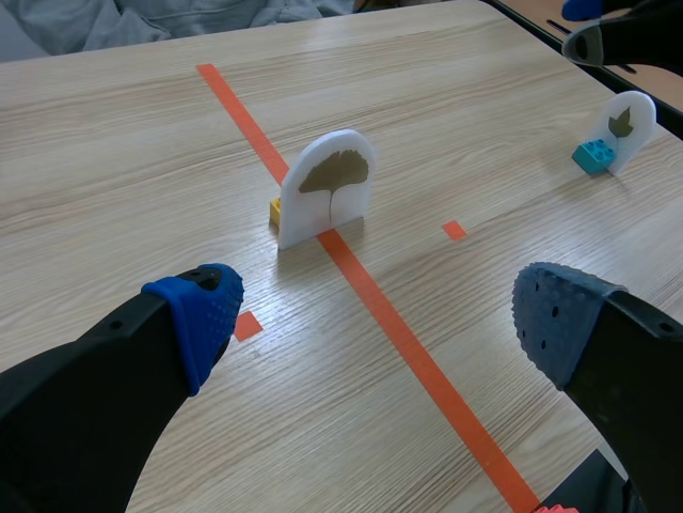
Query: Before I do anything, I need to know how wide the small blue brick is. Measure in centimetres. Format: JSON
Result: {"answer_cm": 3.9}
